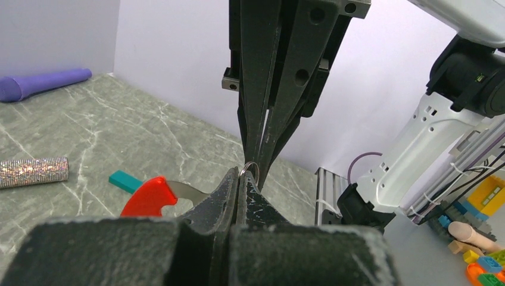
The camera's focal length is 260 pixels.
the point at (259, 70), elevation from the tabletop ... 330 mm
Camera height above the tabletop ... 367 mm
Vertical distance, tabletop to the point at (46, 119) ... 0 mm
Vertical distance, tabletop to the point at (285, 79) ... 330 mm
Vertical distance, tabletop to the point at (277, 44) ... 346 mm
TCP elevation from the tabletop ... 277 mm
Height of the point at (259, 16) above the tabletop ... 355 mm
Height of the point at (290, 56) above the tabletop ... 343 mm
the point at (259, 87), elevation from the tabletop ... 320 mm
